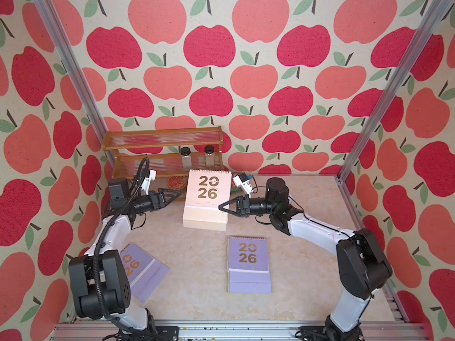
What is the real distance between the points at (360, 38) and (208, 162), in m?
0.70
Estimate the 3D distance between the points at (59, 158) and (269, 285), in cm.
85.7
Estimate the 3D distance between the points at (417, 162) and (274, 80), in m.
0.59
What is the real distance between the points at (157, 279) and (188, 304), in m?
0.15
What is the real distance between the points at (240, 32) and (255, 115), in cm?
31.7
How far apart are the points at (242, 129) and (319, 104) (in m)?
0.34
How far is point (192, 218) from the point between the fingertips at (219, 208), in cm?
9.7
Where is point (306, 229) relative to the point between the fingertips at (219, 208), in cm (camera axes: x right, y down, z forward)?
23.3, 4.9, -15.9
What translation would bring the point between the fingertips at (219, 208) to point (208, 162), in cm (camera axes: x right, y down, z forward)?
-4.9, -19.1, 23.4
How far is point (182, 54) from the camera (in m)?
0.84
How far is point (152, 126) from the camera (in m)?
1.04
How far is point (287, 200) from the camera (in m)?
0.71
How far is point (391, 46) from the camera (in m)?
0.80
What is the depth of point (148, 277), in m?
0.88
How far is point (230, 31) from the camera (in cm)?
78.8
